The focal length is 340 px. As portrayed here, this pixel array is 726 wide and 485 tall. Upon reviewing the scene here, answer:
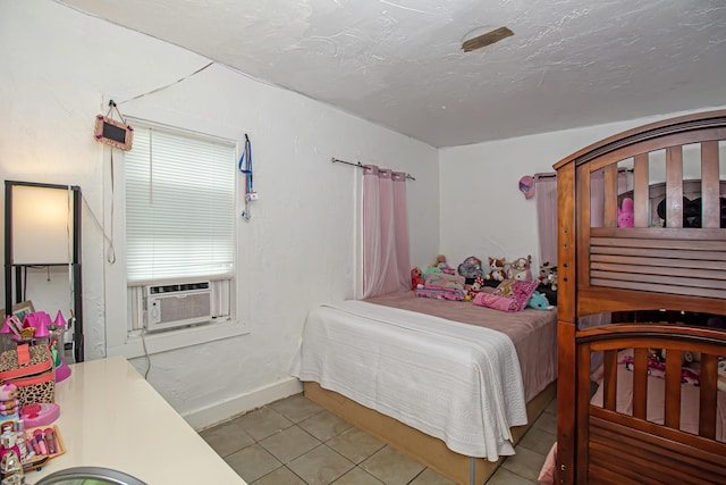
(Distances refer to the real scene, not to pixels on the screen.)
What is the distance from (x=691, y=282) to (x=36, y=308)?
9.27 ft

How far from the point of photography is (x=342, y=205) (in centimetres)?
321

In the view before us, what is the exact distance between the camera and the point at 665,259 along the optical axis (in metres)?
1.23

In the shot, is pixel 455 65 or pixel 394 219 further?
pixel 394 219

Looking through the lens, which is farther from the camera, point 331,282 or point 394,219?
point 394,219

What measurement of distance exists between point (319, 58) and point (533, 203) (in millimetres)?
2755

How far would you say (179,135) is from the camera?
2.25 metres

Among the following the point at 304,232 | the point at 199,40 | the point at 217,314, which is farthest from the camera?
the point at 304,232

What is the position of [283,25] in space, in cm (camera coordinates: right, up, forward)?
(-44, 119, 189)

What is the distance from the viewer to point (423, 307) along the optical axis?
119 inches

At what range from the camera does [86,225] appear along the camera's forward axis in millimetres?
1875

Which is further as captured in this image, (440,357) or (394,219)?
(394,219)

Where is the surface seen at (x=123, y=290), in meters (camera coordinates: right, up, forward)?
(-1.40, -0.28, 2.00)

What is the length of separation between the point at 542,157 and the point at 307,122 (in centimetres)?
256

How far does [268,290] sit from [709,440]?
2.43m

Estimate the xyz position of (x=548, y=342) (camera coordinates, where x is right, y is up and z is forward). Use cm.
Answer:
(146, -78, 270)

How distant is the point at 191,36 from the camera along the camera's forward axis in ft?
6.72

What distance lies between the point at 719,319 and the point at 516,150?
7.89 feet

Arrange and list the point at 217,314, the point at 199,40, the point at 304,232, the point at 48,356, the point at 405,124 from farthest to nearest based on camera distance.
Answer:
the point at 405,124, the point at 304,232, the point at 217,314, the point at 199,40, the point at 48,356

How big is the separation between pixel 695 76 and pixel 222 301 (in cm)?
371

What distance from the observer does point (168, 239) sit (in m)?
2.22

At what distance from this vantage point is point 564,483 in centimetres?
149

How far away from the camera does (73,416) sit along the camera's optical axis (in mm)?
1154
